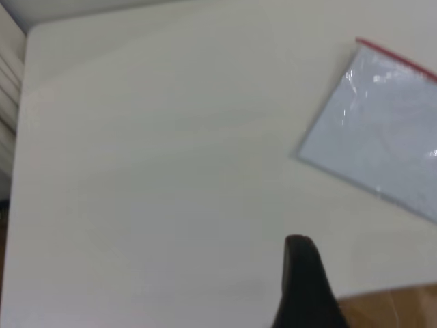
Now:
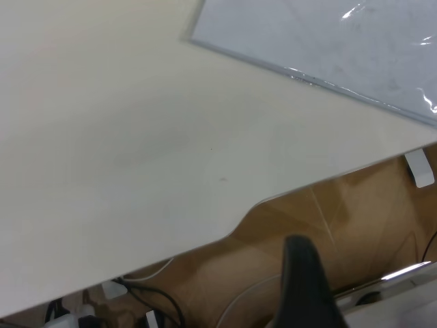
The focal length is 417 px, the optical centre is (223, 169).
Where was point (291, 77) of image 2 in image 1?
[379, 196]
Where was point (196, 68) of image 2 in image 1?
[299, 179]
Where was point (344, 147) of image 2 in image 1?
[422, 264]
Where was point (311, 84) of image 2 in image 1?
[396, 205]
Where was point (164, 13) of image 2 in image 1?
[279, 134]
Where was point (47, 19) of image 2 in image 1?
[192, 130]
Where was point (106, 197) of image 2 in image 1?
[216, 272]
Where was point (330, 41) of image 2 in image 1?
[416, 171]
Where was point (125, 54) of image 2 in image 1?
[246, 162]
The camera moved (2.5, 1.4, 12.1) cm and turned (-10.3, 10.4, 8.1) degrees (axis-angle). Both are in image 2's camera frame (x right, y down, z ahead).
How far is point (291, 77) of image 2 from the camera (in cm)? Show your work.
In image 1: (379, 196)
Lens distortion: small
With the camera's turn undone = (379, 196) rotated by (10.3, -10.4, -8.1) degrees = (295, 105)
Shift in y = 105 - 77 = 28 px
Pixels from centre = 105 - 169 = -64 px
Depth = (focal length · move down - pixels from centre · move ahead) / shift = (417 · 1.4 - (-64) · 12.1) / 28 = (583.8 - (-774.4)) / 28 = 1358.2 / 28 = 48.5 cm
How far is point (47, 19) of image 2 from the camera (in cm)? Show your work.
In image 1: (192, 130)
Lens distortion: small
With the camera's turn undone = (192, 130) rotated by (10.3, -10.4, -8.1) degrees = (100, 60)
Shift in x = 100 - 47 = 53 px
Pixels from centre = 100 - 223 = -123 px
Depth = (focal length · move right - pixels from centre · move ahead) / shift = (417 · 2.5 - (-123) · 12.1) / 53 = (1042.5 - (-1488.3)) / 53 = 2530.8 / 53 = 47.8 cm
